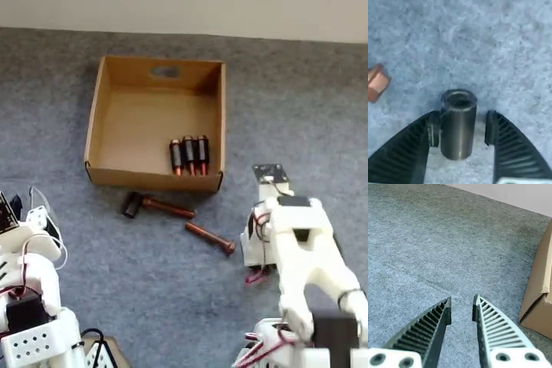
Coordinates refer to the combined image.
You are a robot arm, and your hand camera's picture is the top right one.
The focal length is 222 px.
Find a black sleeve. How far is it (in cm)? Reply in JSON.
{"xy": [458, 131], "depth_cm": 10.6}
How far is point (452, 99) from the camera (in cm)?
10.7
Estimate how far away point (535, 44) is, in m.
0.10
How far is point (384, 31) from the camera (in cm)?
9.9
